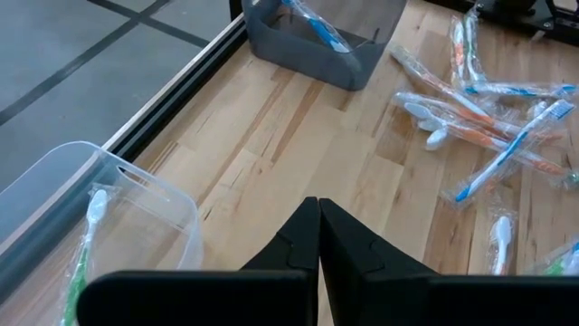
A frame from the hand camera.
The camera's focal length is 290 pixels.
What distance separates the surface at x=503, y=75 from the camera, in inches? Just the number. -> 17.5
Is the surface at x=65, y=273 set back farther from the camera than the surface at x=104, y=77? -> no
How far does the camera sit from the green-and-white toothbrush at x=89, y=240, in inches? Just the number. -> 9.7
